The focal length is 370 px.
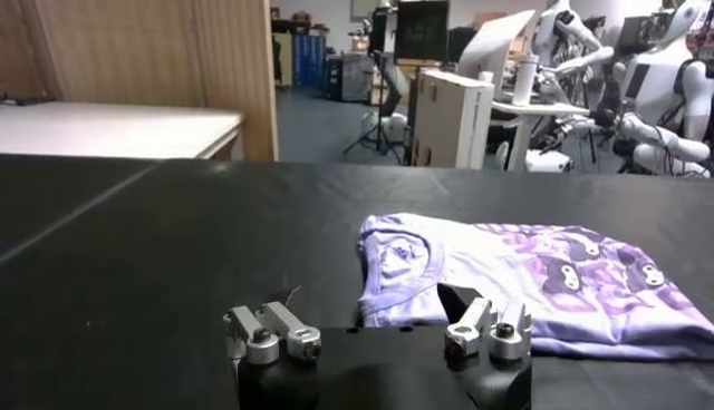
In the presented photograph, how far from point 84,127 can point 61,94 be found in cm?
61.7

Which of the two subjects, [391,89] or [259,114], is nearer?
[259,114]

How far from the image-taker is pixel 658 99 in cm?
172.2

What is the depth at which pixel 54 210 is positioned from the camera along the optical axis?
499mm

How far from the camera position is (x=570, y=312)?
31.0 cm

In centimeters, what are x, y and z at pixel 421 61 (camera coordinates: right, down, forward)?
(39.3, -89.9, 227.5)

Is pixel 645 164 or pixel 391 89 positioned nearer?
pixel 645 164

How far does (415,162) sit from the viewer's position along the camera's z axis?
212.3 cm

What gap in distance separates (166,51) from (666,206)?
1.56 meters

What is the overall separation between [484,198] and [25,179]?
2.445ft

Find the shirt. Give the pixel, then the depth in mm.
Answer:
(534, 284), 334 mm

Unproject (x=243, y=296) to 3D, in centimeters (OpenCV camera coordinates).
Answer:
(-10.9, 8.7, 34.9)

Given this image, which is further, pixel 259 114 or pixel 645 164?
pixel 645 164

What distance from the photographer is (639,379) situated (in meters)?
0.28

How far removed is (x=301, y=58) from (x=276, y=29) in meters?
0.69

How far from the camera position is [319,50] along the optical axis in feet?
22.74

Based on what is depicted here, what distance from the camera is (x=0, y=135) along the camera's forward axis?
831mm

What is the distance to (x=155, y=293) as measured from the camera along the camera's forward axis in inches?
13.67
